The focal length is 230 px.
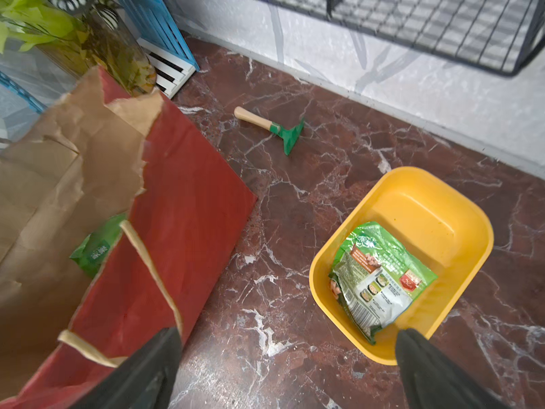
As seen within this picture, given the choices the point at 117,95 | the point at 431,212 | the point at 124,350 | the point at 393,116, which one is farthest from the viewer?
the point at 393,116

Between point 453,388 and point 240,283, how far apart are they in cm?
37.0

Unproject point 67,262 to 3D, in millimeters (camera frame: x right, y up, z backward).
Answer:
(-256, -69, -304)

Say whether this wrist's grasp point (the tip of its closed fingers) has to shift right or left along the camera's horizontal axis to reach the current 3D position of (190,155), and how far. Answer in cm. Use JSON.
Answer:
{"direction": "left", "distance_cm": 9.6}

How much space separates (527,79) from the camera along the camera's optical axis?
301mm

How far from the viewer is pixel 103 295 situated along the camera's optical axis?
7.00 inches

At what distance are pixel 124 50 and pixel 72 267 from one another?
43.0 cm

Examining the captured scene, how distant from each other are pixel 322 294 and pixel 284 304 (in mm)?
81

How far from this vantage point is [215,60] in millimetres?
590

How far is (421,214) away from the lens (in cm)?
36.8

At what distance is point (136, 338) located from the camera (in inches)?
9.15

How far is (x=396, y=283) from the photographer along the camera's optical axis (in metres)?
0.336

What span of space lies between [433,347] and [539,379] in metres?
0.404

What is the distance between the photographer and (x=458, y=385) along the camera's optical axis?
0.197 feet

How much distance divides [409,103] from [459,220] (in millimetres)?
233

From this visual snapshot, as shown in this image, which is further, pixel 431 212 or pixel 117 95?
pixel 431 212

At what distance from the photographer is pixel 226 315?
1.295ft

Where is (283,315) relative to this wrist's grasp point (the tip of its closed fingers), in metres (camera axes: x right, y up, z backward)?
(0.012, -0.118, -0.280)

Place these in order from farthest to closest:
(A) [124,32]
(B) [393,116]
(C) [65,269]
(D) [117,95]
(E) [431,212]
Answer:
(A) [124,32]
(B) [393,116]
(E) [431,212]
(C) [65,269]
(D) [117,95]

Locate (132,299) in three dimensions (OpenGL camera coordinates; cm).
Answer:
(-12.7, -8.1, -21.8)

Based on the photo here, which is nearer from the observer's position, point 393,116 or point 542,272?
point 542,272

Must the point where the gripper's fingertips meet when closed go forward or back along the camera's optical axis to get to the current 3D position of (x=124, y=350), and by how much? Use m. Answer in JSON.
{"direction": "forward", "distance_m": 0.126}

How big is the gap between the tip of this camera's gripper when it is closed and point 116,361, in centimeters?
14.6

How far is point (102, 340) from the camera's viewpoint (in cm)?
19.0

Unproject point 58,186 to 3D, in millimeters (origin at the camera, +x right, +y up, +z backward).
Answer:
(-247, 19, -282)

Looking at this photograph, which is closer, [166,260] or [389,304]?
[166,260]

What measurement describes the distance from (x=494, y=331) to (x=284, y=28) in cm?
61.8
